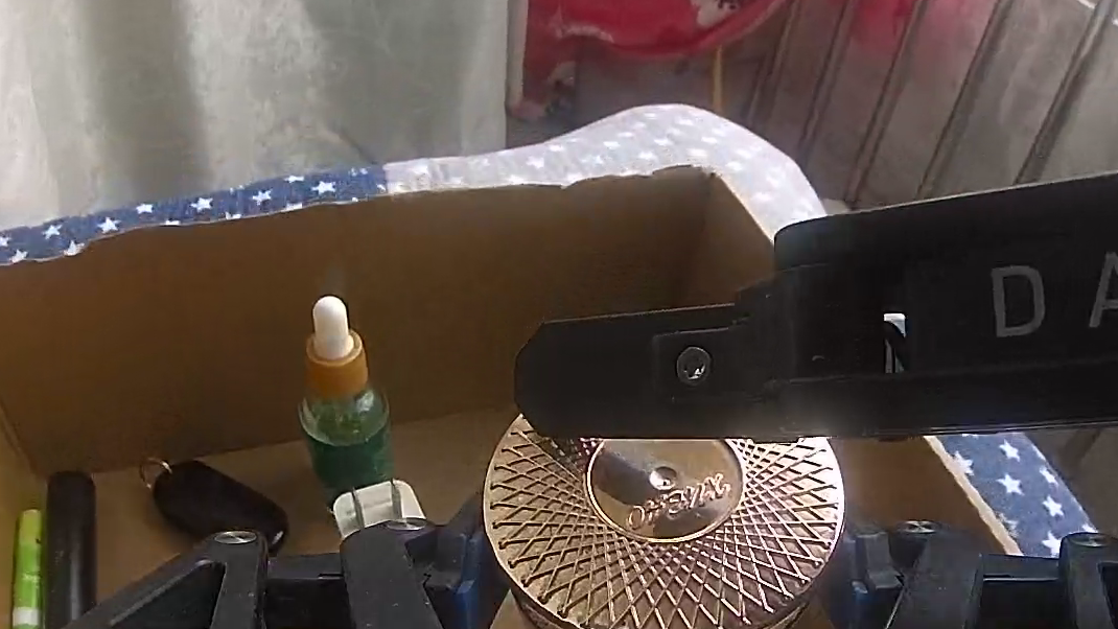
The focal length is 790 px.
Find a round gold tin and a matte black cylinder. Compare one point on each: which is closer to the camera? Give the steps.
Round gold tin: pixel (661, 548), depth ≈ 11.0 cm
Matte black cylinder: pixel (70, 557), depth ≈ 21.2 cm
Depths: 11.0 < 21.2
Answer: round gold tin
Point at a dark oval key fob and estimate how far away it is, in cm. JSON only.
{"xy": [216, 507], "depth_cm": 25.1}
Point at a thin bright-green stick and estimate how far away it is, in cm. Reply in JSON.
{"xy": [24, 582], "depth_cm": 19.8}
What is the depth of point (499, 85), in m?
1.15
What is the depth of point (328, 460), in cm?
24.5
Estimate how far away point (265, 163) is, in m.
0.94
